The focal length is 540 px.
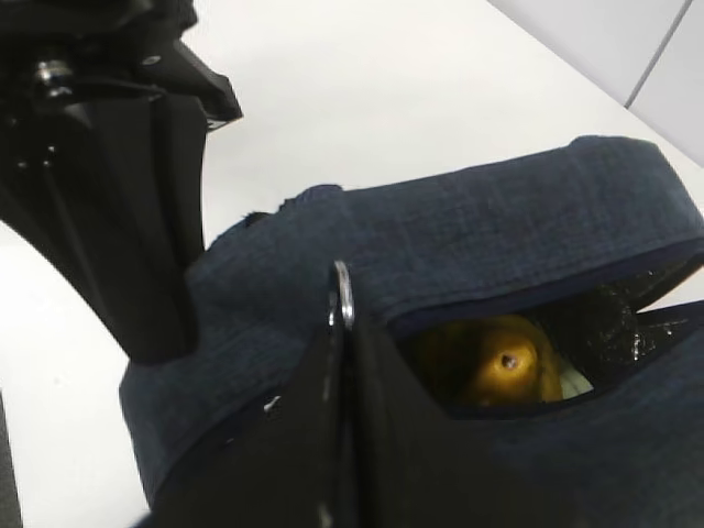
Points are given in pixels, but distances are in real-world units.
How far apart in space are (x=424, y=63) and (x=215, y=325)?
0.515 m

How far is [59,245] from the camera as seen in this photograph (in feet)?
0.480

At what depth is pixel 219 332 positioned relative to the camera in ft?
0.503

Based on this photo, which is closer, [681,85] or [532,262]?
[532,262]

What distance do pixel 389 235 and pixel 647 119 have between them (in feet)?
1.671

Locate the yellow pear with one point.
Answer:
(496,358)

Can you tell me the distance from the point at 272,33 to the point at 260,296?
21.57 inches

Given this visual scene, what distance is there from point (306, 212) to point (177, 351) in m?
0.054

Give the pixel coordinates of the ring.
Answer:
(343, 295)

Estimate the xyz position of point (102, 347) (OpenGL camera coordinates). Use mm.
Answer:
(-165, -68, -356)

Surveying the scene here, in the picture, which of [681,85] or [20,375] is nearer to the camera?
[20,375]

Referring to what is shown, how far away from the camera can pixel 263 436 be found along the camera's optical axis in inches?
2.97

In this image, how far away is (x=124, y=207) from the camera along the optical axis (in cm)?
14.5

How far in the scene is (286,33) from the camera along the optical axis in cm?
63.0

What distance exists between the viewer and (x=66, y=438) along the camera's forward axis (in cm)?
31.7

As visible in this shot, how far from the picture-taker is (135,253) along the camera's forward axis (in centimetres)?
14.7

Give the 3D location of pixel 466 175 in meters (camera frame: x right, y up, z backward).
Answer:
(0.036, 0.022, -0.171)

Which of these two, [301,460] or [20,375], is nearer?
[301,460]

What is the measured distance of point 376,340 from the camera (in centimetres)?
10.4
